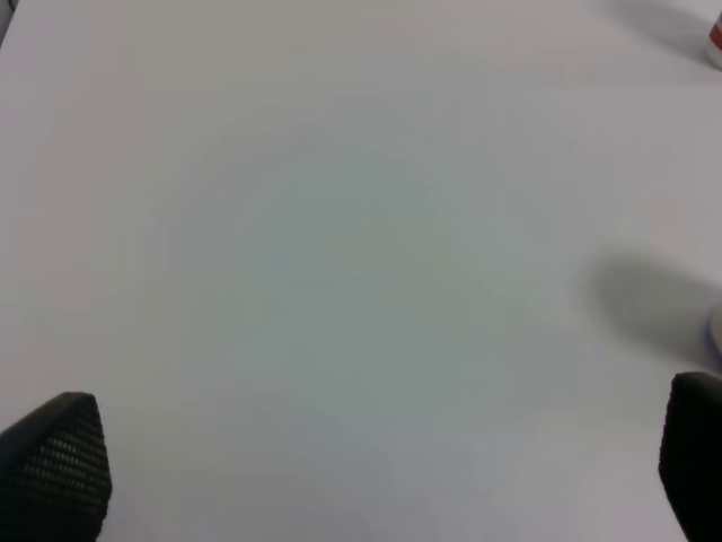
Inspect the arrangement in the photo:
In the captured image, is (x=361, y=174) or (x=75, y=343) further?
(x=361, y=174)

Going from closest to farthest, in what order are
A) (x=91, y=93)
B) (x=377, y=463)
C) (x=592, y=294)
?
(x=377, y=463) < (x=592, y=294) < (x=91, y=93)

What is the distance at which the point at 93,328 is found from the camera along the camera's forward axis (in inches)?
16.18

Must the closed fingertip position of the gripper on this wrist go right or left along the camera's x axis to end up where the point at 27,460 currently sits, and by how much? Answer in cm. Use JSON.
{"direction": "left", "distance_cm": 5.0}

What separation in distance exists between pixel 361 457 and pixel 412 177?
20.3 cm

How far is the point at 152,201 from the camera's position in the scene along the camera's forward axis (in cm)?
46.3

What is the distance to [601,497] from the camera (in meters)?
0.37

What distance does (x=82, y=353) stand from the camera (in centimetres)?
40.2

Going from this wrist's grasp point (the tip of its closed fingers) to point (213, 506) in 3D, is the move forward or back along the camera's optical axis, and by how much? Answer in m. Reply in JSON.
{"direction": "forward", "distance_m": 0.240}

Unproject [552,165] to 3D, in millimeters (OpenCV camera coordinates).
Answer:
(135, -77, 497)

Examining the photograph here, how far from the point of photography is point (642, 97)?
53.9 centimetres

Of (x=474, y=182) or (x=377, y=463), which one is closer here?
(x=377, y=463)

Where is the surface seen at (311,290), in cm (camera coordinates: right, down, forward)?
(-3.3, 1.2, 43.2)

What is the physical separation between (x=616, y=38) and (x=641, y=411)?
33.0cm

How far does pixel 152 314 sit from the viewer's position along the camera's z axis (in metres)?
0.42

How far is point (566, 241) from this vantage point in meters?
0.46

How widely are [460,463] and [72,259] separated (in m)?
0.27

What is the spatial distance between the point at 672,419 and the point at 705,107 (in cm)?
49.3

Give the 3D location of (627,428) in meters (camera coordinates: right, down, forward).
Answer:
(0.149, 0.088, 0.392)

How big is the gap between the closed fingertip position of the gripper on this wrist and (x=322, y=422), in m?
0.27

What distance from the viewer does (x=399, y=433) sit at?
1.263 ft

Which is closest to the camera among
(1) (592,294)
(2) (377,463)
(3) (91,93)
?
(2) (377,463)

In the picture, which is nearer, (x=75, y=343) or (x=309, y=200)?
(x=75, y=343)

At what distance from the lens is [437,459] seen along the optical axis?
0.38m

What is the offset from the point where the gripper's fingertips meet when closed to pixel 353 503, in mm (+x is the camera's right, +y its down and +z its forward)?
(-9, 93, 244)

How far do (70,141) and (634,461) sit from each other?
16.51 inches

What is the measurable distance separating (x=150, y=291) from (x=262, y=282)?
6.8 centimetres
